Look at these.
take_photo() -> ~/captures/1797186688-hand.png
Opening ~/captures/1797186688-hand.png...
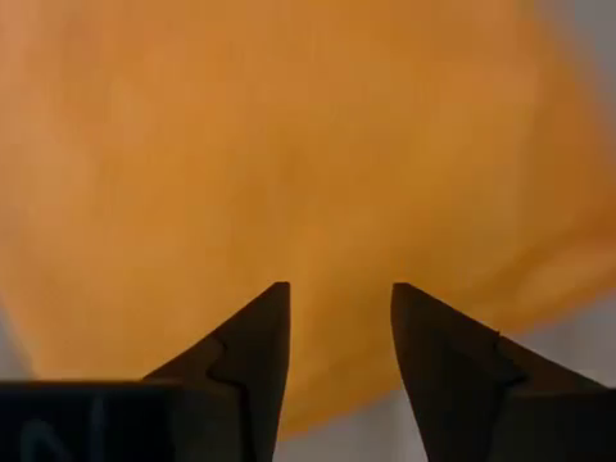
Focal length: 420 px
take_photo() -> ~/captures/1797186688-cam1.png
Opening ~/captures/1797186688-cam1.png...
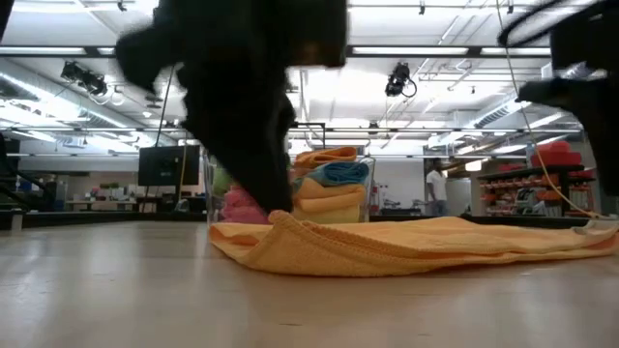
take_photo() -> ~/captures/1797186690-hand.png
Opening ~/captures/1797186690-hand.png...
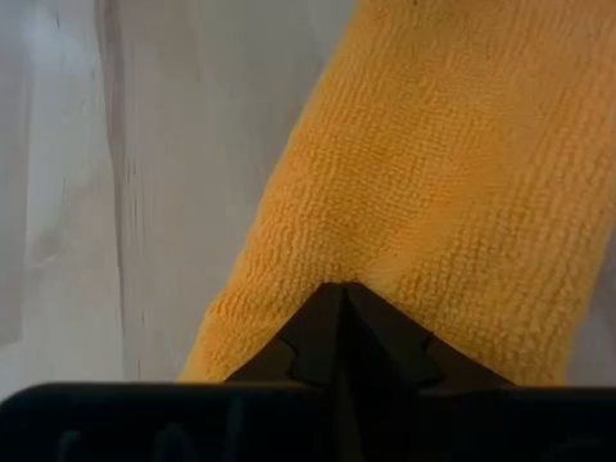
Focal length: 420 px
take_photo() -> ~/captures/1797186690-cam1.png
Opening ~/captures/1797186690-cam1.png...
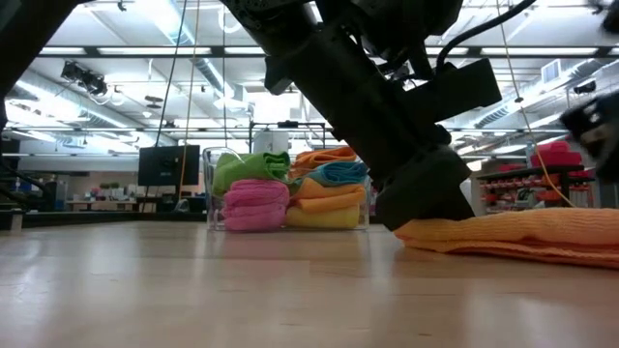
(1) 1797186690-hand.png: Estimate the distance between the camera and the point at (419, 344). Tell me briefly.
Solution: It's about 0.07 metres away.
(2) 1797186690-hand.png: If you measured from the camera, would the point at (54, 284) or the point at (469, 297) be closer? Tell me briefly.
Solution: It's the point at (469, 297).
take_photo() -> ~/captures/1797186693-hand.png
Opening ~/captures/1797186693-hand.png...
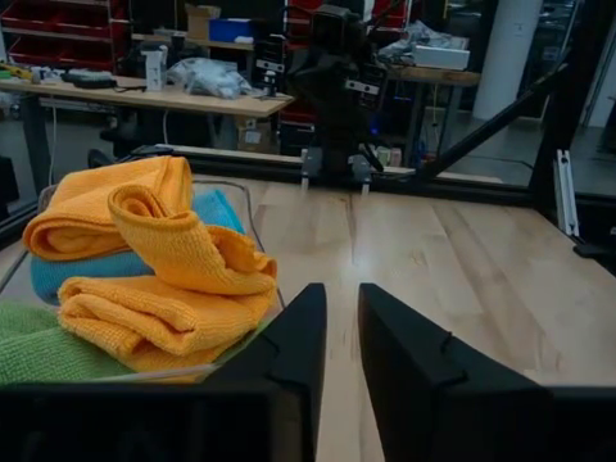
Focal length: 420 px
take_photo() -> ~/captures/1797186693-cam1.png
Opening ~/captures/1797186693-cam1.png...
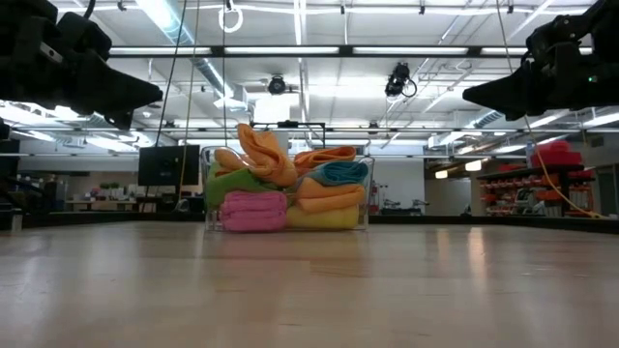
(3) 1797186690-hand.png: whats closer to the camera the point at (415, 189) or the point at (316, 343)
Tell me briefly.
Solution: The nearer one is the point at (316, 343).
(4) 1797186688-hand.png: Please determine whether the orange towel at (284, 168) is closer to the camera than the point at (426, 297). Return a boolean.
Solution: False
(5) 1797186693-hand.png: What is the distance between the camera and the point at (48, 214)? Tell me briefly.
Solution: About 0.27 metres.
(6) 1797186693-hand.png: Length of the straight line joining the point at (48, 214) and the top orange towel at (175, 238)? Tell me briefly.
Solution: 0.12 metres
